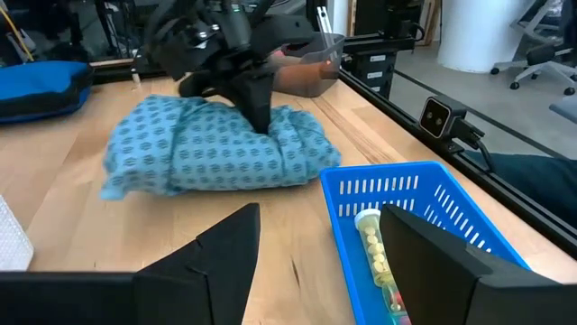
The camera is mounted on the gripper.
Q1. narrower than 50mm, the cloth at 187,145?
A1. nope

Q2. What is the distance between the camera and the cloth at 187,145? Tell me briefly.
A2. The depth is 289mm.

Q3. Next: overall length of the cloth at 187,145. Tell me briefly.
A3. My estimate is 221mm.

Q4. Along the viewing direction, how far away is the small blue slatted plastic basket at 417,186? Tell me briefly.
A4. 293mm from the camera.

